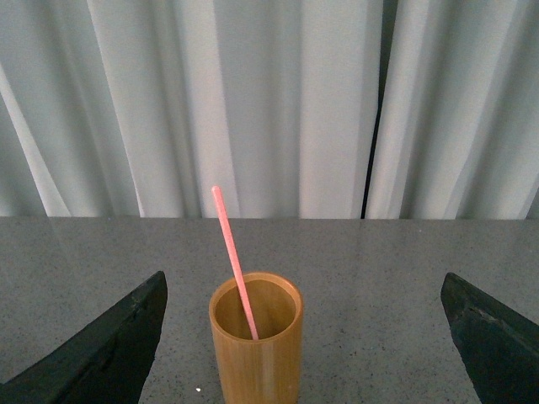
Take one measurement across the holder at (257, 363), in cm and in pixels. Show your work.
Real size: about 7.3 cm
Edges: (213, 337), (301, 337)
Size in pixels = 301 - 213 = 88 px
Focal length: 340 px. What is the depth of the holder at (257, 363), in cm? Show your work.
Distance = focal length * real size / size in pixels = 340 * 7.3 / 88 = 28.2 cm
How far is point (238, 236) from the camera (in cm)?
60.2
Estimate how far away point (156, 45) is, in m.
0.524
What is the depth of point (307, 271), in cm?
52.1
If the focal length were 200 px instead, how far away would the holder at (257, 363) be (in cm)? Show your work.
Distance = focal length * real size / size in pixels = 200 * 7.3 / 88 = 16.6 cm
